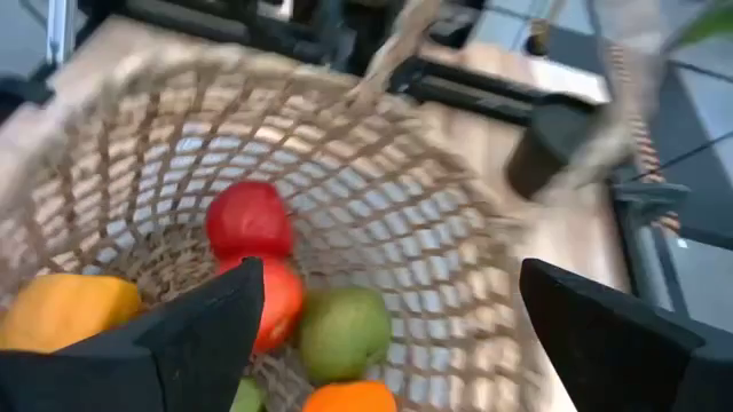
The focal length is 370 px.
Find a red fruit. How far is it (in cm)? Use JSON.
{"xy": [247, 223], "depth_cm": 29.5}
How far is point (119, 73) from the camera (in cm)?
15.3
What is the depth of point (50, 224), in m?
0.250
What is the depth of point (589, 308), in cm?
7.9
